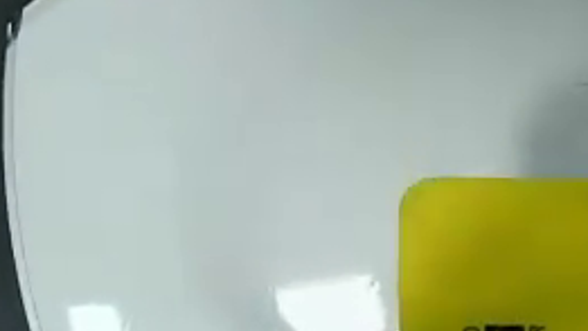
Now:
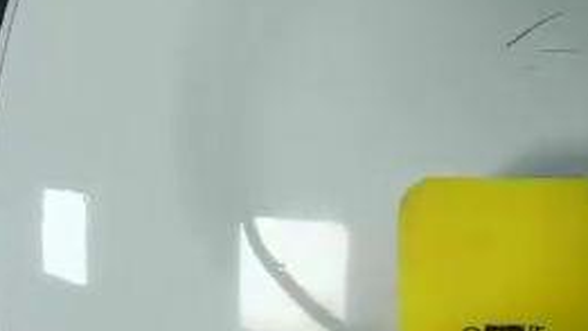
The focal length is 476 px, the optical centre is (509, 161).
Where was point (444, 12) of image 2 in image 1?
out of view
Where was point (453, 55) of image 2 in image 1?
out of view
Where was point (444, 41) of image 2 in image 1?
out of view
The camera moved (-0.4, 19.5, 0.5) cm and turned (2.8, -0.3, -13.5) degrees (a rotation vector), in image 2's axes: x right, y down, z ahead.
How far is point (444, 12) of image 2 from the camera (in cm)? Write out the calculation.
Match in image 1: out of view, so can't triangulate
Estimated depth ~ 16.3 cm
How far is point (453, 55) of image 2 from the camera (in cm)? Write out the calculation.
Match in image 1: out of view, so can't triangulate
Estimated depth ~ 16.1 cm
